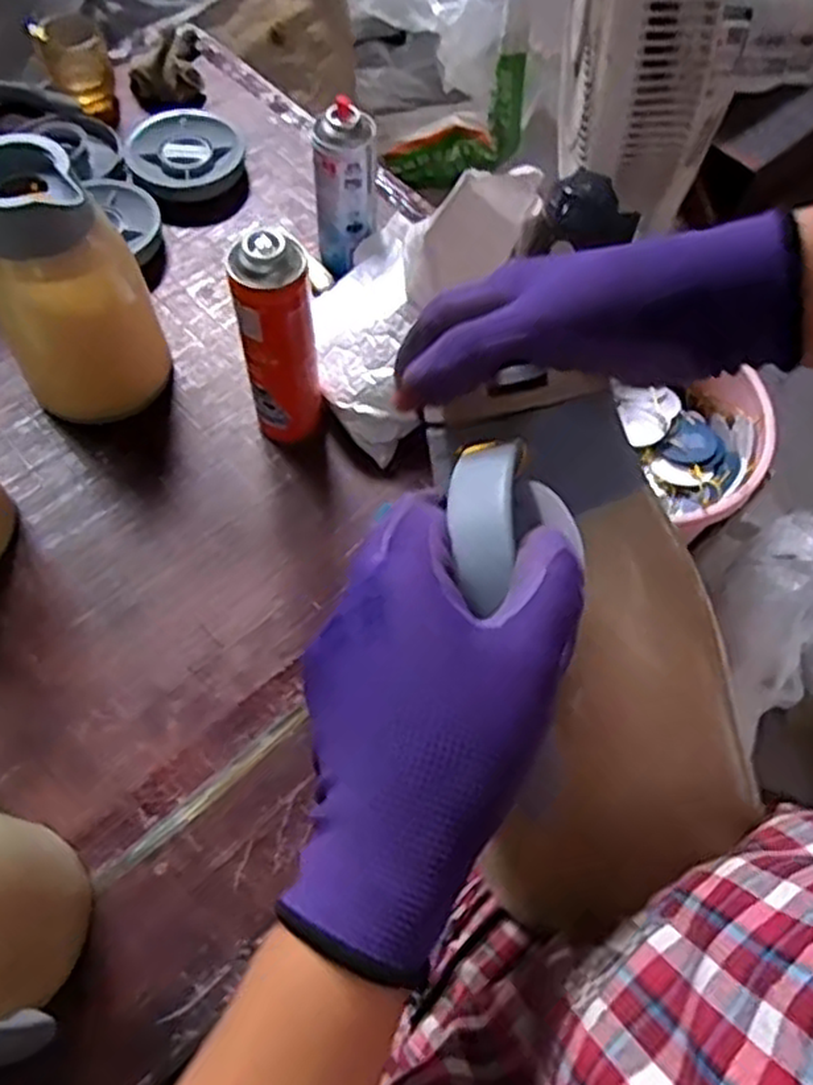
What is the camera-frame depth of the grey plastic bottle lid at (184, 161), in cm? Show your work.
Edge pixels: (124, 155), (245, 155)
Real size across the line of sight ≈ 14.4 cm
Size in the image = 245 − 124 = 121 px
Focal length ≈ 790 px
Distance from the camera = focal length × real size / size in the image = 790 × 14.4 / 121 = 94.0 cm
